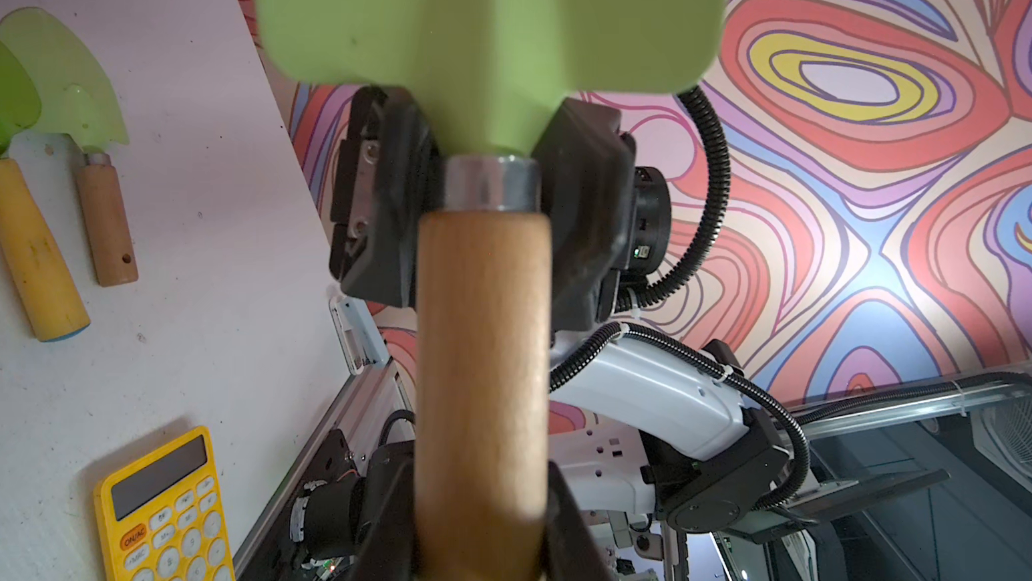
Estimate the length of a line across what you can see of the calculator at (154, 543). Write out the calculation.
Actual size ≈ 8.5 cm
Endpoints: (102, 552), (226, 531)
Size in the image = √((226 - 102)² + (552 - 531)²) = 126 px
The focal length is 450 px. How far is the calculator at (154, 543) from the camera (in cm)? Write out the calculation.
Depth = focal length × actual size / size in the image = 450 × 8.5 / 126 = 30.4 cm
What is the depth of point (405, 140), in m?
0.074
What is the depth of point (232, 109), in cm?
49.3
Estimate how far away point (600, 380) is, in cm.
30.6
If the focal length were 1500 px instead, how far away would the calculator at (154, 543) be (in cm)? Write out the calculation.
Depth = focal length × actual size / size in the image = 1500 × 8.5 / 126 = 101.2 cm
